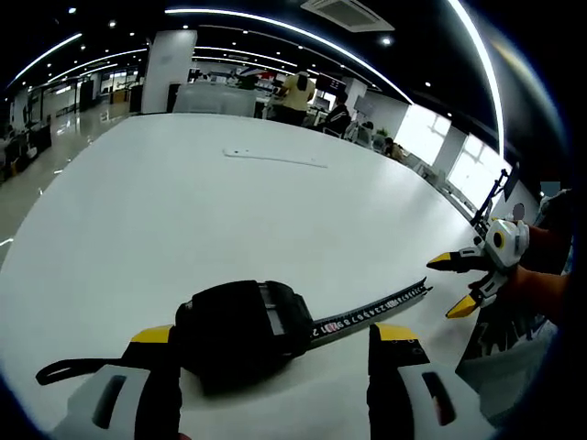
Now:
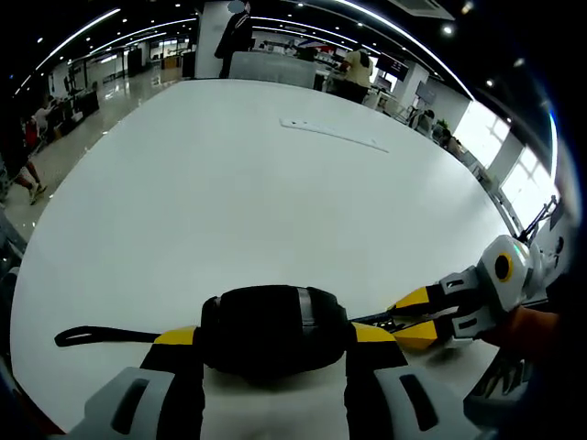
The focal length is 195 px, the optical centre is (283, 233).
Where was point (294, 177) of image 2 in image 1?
[242, 202]
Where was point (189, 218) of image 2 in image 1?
[149, 250]
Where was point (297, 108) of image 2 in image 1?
[239, 137]
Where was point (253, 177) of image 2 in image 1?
[204, 206]
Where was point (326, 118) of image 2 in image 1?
[268, 144]
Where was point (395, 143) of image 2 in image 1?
[335, 158]
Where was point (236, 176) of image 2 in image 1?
[188, 207]
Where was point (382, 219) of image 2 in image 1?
[330, 229]
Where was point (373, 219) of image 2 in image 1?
[322, 230]
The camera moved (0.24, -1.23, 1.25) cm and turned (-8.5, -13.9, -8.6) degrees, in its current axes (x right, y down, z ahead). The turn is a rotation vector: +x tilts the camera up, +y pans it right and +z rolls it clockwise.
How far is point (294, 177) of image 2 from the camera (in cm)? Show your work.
Same point in image 1: (242, 202)
Lens distortion: small
Without the rotation = (242, 202) rotated by (8.5, 13.9, 8.6) degrees = (297, 170)
Parallax in y = 170 − 177 = -7 px, too small to triangulate
Depth ≈ 26.5 cm
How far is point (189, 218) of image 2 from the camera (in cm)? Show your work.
Same point in image 1: (149, 250)
Lens distortion: too large to triangulate
Depth ≈ 19.2 cm
